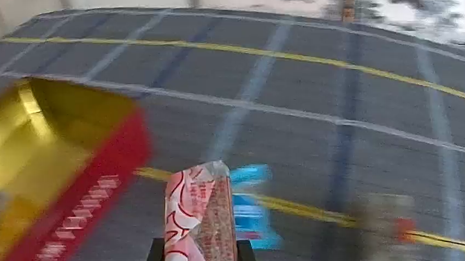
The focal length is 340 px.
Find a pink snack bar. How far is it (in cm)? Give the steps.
Pixel: (198, 206)
Edges: (164, 241), (235, 240)
Apparent span = sqrt((235 - 164)**2 + (241 - 240)**2) = 71 px
True span ~ 2.2 cm
Depth = focal length * true span / apparent span = 340 * 2.2 / 71 = 10.5 cm
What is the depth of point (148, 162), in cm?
28.2
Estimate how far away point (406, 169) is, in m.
0.242
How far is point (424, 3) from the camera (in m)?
0.708
